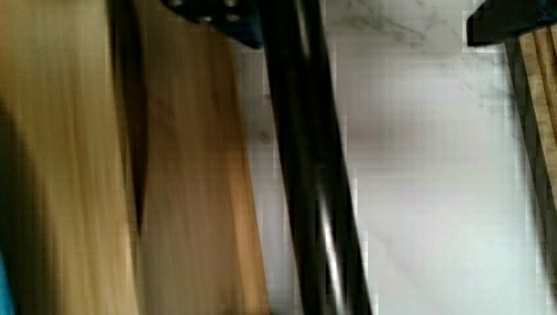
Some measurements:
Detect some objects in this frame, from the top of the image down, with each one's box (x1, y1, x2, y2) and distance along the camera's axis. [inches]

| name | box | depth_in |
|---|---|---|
| black metal tube | [259, 0, 372, 315] | 4.9 |
| wooden board | [135, 0, 268, 315] | 5.8 |
| wooden board | [0, 0, 141, 315] | 3.6 |
| wooden tray | [0, 0, 268, 315] | 3.7 |

